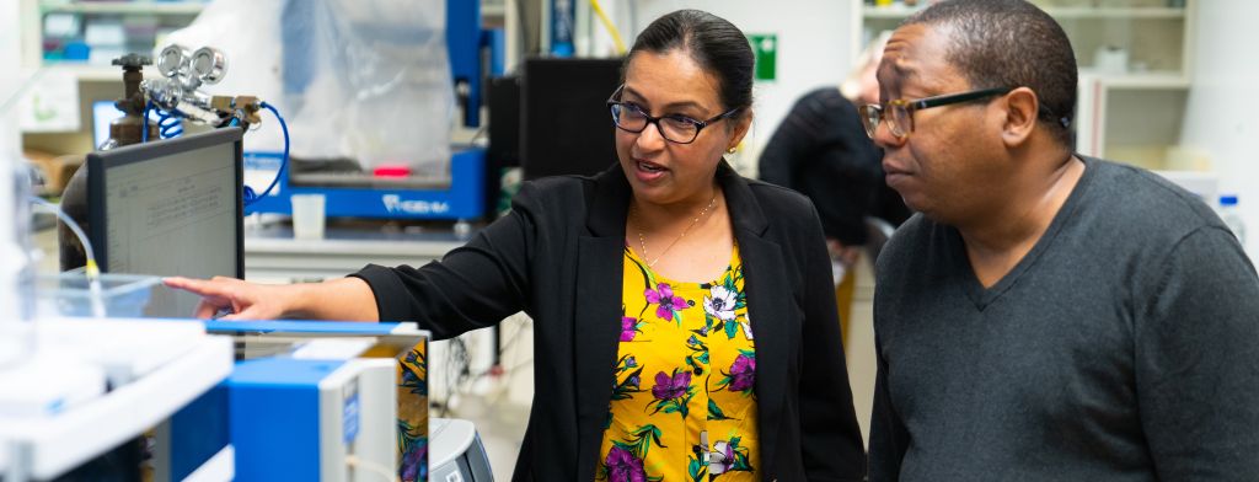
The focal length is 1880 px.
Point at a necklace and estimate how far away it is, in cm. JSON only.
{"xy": [675, 239], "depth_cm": 301.6}
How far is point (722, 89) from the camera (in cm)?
295.1
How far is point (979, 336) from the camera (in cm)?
259.5
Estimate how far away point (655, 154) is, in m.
2.90
